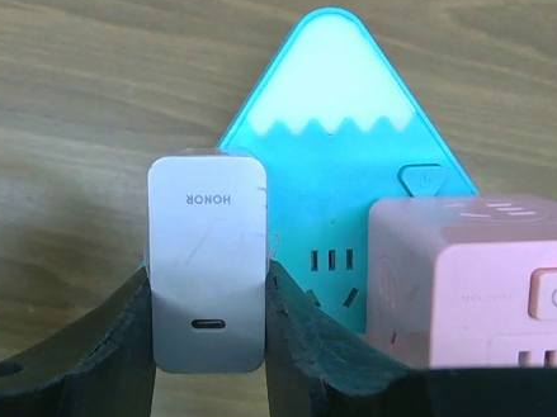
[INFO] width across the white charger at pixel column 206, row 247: 0.030 m
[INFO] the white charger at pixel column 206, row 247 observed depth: 0.123 m
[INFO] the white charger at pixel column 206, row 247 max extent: 0.054 m
